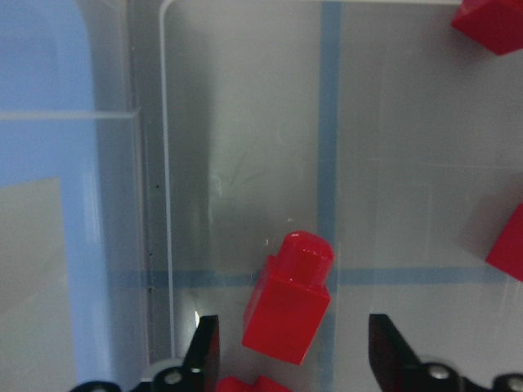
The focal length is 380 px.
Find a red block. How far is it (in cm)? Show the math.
Position in the image: (289, 301)
Endpoints: (266, 354), (317, 236)
Size in pixels = sqrt((317 - 266)^2 + (354 - 236)^2) = 129 px
Physical size ≈ 6.2 cm
Depth = focal length * physical size / size in pixels = 380 * 6.2 / 129 = 18.3 cm
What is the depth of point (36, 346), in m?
0.124
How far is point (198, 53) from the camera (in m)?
0.187
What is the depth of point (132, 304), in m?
0.200
